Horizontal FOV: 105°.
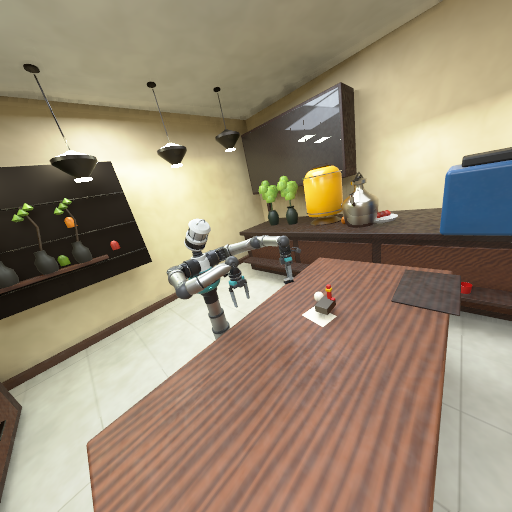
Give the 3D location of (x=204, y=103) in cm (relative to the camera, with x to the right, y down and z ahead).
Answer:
(-95.9, -284.0, 361.1)

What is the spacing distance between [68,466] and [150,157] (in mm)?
3996

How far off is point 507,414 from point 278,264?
2763 mm

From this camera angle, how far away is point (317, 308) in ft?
4.274

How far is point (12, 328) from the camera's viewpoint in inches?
100.53

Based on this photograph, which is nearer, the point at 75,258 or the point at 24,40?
the point at 24,40

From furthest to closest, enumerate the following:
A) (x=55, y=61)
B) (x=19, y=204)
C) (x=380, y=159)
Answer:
(x=380, y=159), (x=19, y=204), (x=55, y=61)

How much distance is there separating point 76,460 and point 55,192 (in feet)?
9.362

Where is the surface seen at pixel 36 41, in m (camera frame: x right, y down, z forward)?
(-2.008, -1.963, 1.774)

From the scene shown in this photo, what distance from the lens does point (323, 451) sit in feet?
2.201

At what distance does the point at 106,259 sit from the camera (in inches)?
114.42

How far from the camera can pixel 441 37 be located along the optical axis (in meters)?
2.478

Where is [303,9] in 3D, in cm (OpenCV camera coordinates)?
(50.5, -262.2, 206.3)

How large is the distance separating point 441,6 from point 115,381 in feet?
19.722

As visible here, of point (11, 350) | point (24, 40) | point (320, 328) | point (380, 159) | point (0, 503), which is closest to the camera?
point (320, 328)

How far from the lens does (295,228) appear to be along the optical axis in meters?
3.450

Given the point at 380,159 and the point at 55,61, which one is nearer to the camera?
the point at 55,61

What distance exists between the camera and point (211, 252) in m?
1.350

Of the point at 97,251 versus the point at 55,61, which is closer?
the point at 55,61

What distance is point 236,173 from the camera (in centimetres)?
487.9

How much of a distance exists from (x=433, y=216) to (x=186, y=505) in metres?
3.401

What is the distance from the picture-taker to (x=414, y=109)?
2871 mm

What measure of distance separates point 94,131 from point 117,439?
387.9 cm
